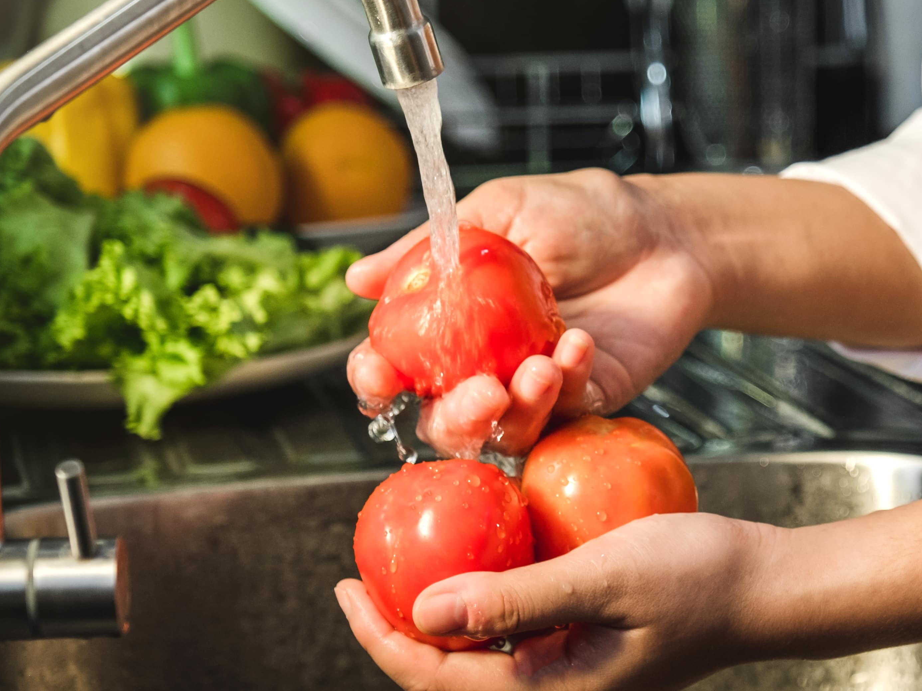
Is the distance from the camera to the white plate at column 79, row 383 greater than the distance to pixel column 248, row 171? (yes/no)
No.
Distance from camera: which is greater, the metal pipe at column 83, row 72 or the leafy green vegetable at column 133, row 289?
The leafy green vegetable.
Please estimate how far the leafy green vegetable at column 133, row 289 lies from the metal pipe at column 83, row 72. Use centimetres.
Around 45.4 centimetres.
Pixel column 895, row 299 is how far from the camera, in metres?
Around 1.280 metres.
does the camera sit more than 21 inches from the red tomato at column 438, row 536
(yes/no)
Yes.
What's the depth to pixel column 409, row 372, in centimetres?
Around 109.9 centimetres.
